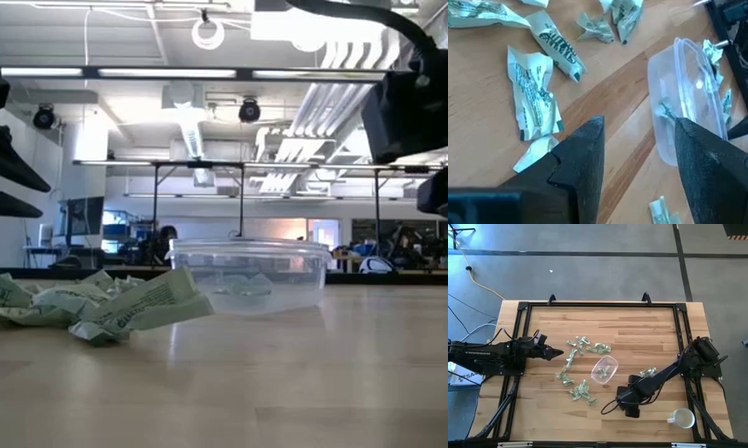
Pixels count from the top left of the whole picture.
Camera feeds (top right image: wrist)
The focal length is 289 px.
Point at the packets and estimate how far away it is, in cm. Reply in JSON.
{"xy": [535, 89], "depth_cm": 18.2}
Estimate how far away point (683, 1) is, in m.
0.528
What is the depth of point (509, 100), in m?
0.174
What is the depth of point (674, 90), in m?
0.301
